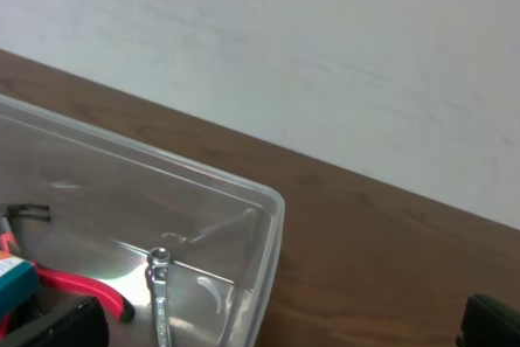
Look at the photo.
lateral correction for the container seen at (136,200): left
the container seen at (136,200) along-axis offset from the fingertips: 211mm
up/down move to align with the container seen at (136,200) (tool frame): down: 70mm
